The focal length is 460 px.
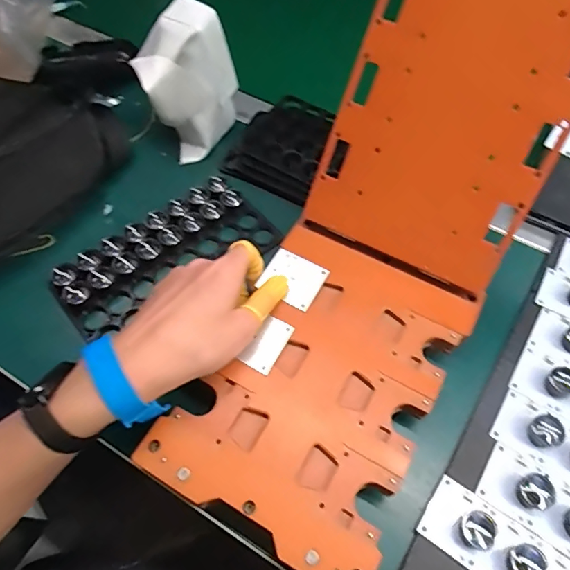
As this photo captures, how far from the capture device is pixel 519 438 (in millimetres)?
349

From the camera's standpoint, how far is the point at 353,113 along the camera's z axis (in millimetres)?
366

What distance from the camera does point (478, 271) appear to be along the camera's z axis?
36.1 centimetres

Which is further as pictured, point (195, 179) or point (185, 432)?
point (195, 179)

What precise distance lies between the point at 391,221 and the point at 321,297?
8.5 centimetres

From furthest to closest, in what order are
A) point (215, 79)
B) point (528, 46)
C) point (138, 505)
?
point (138, 505) → point (215, 79) → point (528, 46)

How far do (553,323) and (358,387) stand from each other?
0.19 metres

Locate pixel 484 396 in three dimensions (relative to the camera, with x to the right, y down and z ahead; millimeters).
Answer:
(158, 88, 368)

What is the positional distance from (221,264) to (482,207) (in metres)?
0.20

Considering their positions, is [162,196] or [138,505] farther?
[138,505]

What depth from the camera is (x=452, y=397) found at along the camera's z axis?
1.216 ft

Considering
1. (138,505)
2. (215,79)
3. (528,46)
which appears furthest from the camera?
(138,505)

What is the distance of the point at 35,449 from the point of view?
292mm

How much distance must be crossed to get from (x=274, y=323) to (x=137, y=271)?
138 millimetres

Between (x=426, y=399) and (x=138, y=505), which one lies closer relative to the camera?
(x=426, y=399)

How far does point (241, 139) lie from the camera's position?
504 millimetres

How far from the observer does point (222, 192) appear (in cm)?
45.9

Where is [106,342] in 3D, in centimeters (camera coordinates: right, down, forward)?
(-11.7, 3.8, 30.7)

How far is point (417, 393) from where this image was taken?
341mm

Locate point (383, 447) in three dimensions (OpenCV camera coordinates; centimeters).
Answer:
(6.8, 11.2, 32.1)

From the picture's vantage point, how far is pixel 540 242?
17.69 inches

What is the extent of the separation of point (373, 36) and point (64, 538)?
0.92 meters

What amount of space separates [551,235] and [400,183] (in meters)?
0.19
